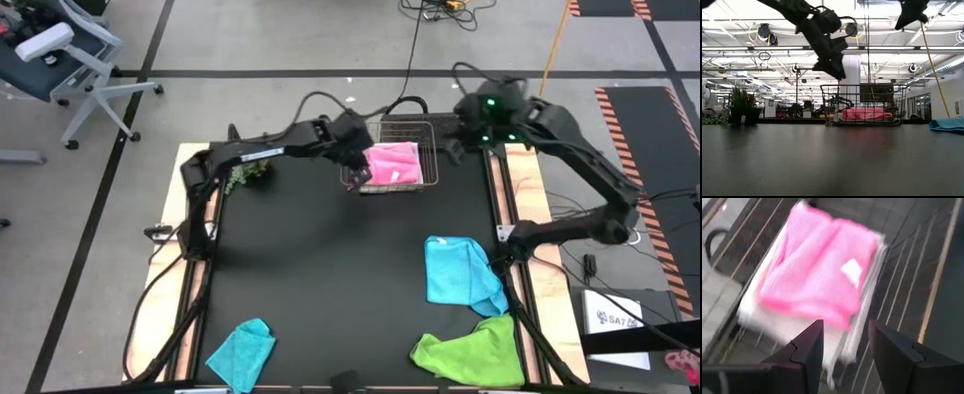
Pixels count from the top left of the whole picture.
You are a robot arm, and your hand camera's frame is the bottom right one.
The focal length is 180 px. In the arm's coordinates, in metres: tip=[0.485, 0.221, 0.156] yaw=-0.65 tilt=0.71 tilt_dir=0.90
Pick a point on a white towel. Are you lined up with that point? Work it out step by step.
White towel: at (772, 320)
Going straight down, the gripper lands at: (838, 347)
Gap right in the picture: about -0.090 m
Gap up in the picture: about 0.036 m
Picture right, in the arm's axes = (cos(yaw), sin(yaw)) = (cos(-0.65), sin(-0.65)) = (0.796, -0.605)
Picture up, in the arm's axes = (-sin(yaw), cos(yaw)) = (0.605, 0.796)
Move = gap right * picture right + gap up * picture up = -0.090 * (0.796, -0.605) + 0.036 * (0.605, 0.796) = (-0.050, 0.083) m
New position = tip + move = (0.485, 0.221) + (-0.050, 0.083) = (0.435, 0.304) m
Distance to move = sqrt((-0.050)^2 + 0.083^2) = 0.097 m
Lined up (within 0.02 m)? 0.097 >= 0.02, so no
